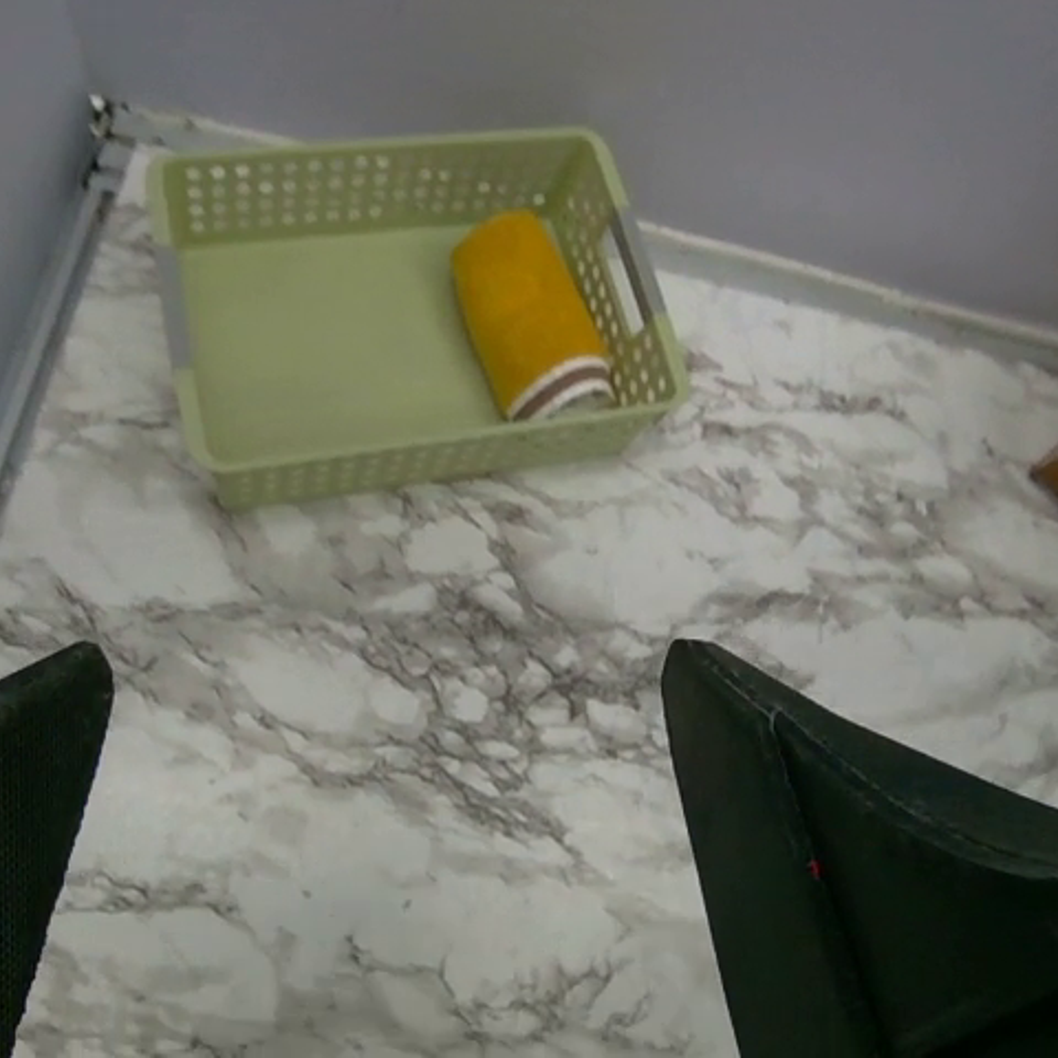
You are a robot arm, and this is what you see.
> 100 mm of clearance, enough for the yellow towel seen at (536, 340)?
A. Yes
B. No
A. Yes
